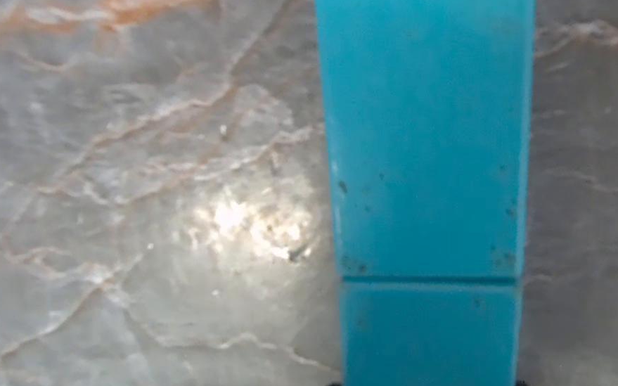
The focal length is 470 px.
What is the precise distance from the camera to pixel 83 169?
0.325ft

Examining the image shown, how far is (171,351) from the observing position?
0.362 feet

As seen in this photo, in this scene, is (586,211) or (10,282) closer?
(586,211)

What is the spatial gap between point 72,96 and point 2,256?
3.6 centimetres

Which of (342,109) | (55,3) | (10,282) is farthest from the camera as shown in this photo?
(10,282)

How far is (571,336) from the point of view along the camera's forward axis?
0.288 ft

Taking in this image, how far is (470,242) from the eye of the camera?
69 mm

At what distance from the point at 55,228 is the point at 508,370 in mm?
88

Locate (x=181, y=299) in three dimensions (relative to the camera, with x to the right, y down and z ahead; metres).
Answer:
(-0.023, 0.019, 0.105)

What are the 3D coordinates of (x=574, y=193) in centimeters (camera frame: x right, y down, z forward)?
(4.8, 0.0, 7.8)

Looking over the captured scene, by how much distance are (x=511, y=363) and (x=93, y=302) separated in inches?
3.25

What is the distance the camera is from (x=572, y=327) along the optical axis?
87 mm

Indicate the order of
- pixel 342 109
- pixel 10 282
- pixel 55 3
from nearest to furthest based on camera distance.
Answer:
pixel 342 109 < pixel 55 3 < pixel 10 282

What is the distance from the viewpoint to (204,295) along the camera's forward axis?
0.339 feet

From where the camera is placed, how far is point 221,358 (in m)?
0.108

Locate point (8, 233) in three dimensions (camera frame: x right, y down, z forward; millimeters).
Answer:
(-55, 6, 108)

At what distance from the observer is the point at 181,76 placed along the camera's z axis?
3.46 inches

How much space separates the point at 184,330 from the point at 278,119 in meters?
0.047

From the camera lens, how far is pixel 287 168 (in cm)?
8.9

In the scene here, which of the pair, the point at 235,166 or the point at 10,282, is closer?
the point at 235,166

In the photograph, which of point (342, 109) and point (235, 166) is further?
point (235, 166)

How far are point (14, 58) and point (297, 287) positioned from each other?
0.062 metres

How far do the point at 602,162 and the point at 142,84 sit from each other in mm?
82
